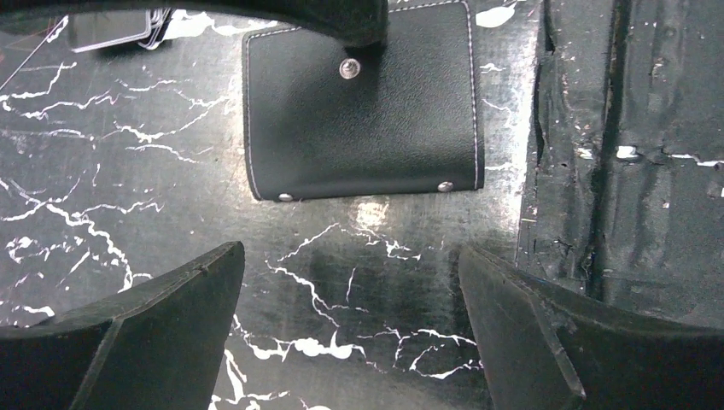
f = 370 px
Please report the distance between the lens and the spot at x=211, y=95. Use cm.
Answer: about 19.8 cm
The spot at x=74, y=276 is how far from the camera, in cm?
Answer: about 21.7 cm
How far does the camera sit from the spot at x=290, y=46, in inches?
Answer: about 6.5 in
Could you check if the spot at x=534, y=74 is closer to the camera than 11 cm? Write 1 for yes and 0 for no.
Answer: 0
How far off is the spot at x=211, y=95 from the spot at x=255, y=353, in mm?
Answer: about 138 mm
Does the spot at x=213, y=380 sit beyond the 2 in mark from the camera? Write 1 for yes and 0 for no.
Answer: 1
